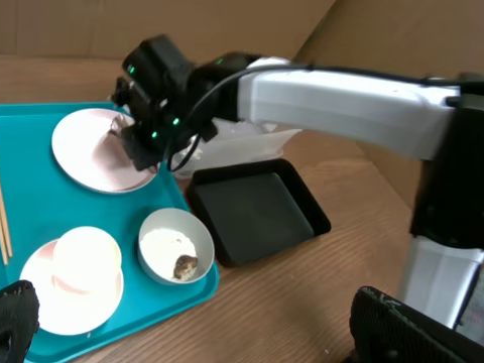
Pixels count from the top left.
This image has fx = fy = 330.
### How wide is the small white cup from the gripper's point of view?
7.5 cm

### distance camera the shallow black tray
66.1 cm

